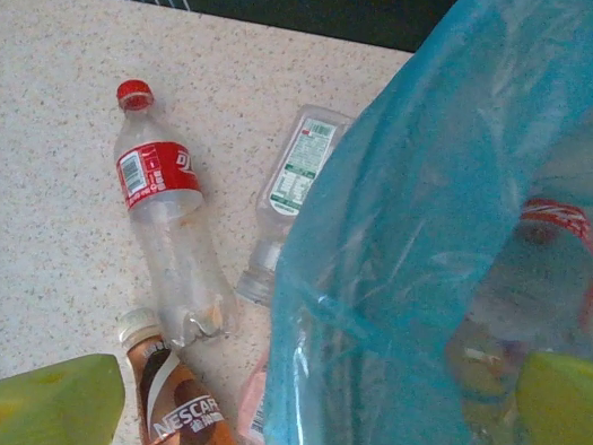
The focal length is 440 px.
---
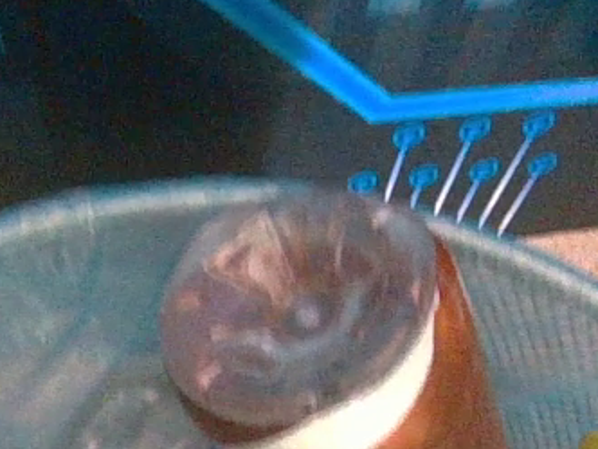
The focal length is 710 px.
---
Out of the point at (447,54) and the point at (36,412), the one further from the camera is the point at (447,54).
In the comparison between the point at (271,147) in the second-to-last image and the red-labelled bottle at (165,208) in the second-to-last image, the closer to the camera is the red-labelled bottle at (165,208) in the second-to-last image.
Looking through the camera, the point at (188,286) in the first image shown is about 340 millimeters away.
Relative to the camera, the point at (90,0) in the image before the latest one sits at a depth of 490 millimeters.
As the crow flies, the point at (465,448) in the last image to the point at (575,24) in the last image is 257 millimeters.
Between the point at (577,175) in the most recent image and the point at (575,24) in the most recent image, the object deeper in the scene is the point at (577,175) in the most recent image.
